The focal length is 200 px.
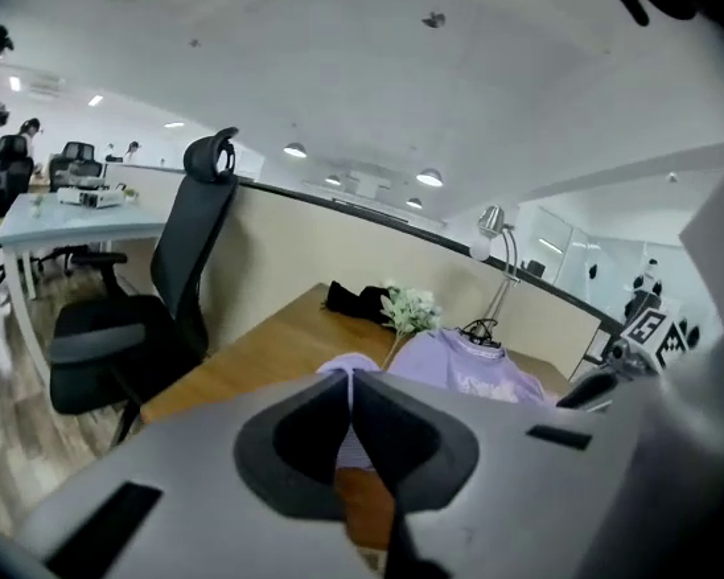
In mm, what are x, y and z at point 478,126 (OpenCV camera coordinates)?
(2050, -2700, 2508)

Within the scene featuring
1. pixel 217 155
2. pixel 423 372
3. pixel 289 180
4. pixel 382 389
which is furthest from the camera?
pixel 289 180

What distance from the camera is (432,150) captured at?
11.445 ft

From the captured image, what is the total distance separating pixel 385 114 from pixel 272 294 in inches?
158.07

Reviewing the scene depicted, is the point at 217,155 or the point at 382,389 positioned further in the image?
the point at 217,155

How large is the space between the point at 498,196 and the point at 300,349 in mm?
4150

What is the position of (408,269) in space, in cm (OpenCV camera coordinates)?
(15.5, -6.6, 64.7)

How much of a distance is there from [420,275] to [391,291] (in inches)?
5.50

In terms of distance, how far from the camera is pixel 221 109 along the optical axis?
2.376m

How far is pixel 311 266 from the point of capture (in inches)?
27.11

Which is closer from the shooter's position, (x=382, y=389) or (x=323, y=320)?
(x=382, y=389)

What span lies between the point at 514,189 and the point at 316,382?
3949 mm

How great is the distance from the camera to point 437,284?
2.120 feet

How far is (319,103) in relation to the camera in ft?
9.506

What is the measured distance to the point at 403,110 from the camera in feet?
8.962

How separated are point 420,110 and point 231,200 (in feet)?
12.637

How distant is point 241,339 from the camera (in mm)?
306

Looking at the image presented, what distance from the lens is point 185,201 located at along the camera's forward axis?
0.503 meters

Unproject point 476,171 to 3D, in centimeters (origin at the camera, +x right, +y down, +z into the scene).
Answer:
(239.0, -236.8, 341.6)

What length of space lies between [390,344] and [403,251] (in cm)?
31.1

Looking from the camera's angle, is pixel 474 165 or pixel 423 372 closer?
pixel 423 372

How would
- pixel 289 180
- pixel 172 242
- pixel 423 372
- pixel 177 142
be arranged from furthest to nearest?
pixel 289 180 > pixel 177 142 > pixel 172 242 > pixel 423 372

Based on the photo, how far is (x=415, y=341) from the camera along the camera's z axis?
43.5 centimetres
